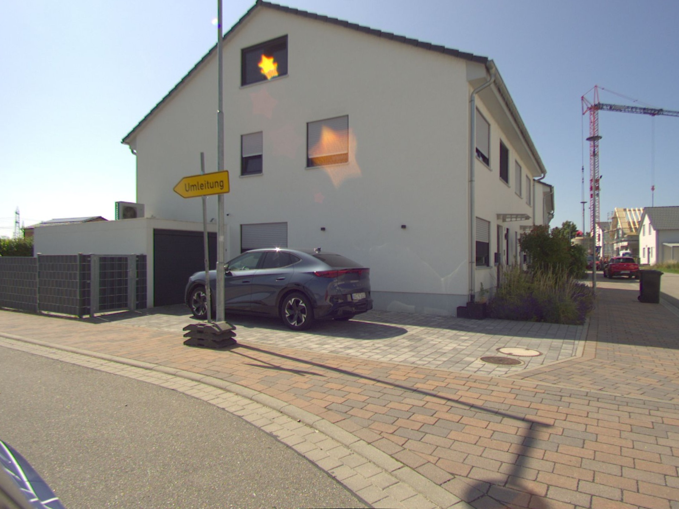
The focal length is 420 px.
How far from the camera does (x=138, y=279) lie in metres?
11.4

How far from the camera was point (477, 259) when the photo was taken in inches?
399

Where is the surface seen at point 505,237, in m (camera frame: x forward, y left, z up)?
(14.36, -5.70, 0.57)

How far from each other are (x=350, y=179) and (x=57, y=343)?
298 inches

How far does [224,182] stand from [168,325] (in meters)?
3.75

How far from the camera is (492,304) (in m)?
10.4

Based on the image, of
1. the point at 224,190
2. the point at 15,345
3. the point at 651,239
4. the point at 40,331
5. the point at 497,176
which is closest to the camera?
the point at 224,190

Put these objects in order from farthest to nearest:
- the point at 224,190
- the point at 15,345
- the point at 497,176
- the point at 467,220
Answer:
the point at 497,176, the point at 467,220, the point at 15,345, the point at 224,190

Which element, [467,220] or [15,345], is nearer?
[15,345]

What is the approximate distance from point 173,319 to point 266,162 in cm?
571

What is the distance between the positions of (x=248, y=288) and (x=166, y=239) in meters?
4.84

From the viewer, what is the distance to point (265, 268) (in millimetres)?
8624

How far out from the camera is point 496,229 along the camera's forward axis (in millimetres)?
12982

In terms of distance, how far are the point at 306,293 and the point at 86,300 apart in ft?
19.0

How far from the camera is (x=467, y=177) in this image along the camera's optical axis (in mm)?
10051

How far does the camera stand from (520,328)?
8233 mm

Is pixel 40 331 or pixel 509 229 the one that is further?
pixel 509 229

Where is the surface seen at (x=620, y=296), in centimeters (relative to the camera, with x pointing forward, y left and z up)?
(1508, -1021, -148)

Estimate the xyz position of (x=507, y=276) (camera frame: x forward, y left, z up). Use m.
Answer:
(12.18, -4.89, -0.62)

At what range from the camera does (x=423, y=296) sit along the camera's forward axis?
1061cm

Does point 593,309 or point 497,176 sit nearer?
point 593,309

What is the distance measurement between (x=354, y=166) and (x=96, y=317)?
7365 mm

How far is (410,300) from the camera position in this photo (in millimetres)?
10774
